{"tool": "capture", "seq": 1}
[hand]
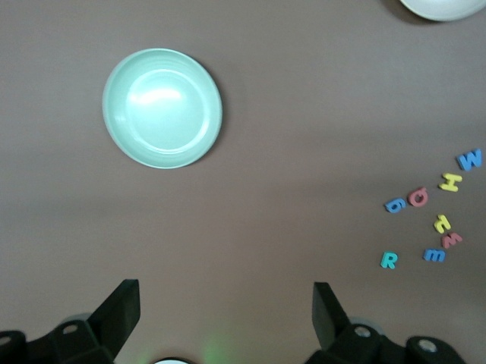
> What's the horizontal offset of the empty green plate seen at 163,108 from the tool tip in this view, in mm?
Left by 134mm
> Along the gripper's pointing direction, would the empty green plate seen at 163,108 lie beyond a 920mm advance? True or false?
False
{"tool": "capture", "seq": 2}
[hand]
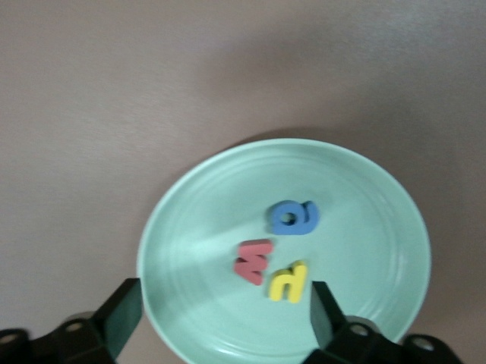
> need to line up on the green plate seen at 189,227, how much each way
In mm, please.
Left by 30mm, then up by 28mm
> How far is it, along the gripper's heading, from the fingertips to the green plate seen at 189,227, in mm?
50mm
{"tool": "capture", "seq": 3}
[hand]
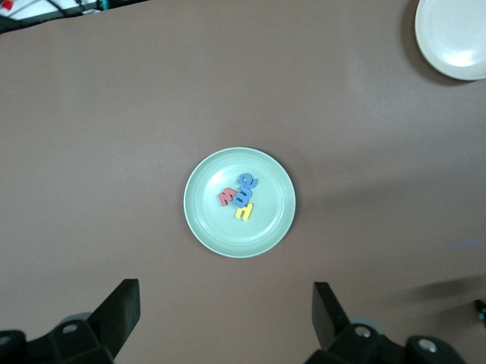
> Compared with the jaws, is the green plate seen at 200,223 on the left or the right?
Left
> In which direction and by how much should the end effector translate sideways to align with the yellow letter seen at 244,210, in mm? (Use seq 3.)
Right by 7mm
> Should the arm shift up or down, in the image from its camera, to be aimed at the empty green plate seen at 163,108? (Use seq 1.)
Up
